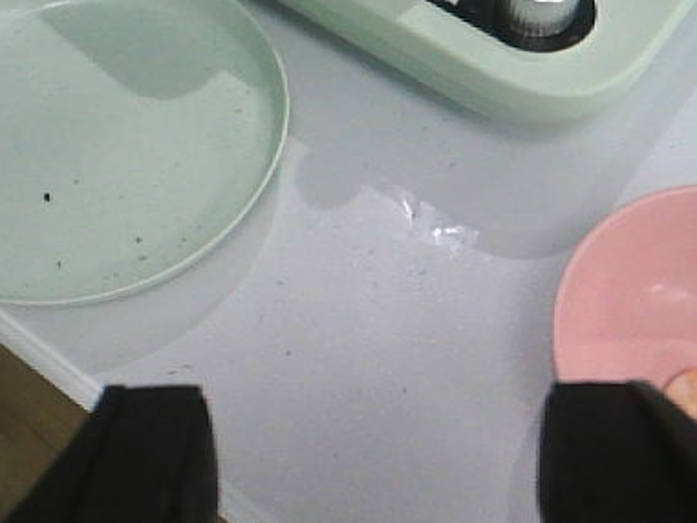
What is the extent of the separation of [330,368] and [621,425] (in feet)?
0.858

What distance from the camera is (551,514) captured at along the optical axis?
0.108 m

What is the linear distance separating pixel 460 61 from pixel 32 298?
19.6 centimetres

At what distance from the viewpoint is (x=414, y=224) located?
38.9cm

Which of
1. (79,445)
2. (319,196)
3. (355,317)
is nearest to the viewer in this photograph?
(79,445)

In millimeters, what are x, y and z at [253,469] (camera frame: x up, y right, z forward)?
(-77, -35, 340)

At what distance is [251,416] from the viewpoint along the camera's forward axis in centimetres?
34.9

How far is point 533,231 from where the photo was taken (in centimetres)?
39.0

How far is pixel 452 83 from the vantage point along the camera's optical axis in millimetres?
373

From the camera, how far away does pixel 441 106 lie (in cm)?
41.9

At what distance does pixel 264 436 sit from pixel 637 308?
0.152 m

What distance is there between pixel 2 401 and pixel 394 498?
0.949 metres

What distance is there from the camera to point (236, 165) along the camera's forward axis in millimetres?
396

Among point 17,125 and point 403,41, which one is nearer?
point 403,41

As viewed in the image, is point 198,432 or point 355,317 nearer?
point 198,432

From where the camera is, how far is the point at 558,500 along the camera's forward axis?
0.104 metres

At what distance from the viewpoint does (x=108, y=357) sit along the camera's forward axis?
358mm

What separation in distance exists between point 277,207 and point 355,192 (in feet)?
0.116

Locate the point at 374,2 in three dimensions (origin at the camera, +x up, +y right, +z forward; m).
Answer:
(0.108, 0.011, 0.371)

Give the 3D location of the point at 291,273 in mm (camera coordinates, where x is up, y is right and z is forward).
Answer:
(-5, -24, 377)

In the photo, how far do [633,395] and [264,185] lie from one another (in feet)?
0.908

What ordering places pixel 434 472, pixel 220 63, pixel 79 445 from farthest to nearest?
pixel 220 63 > pixel 434 472 > pixel 79 445
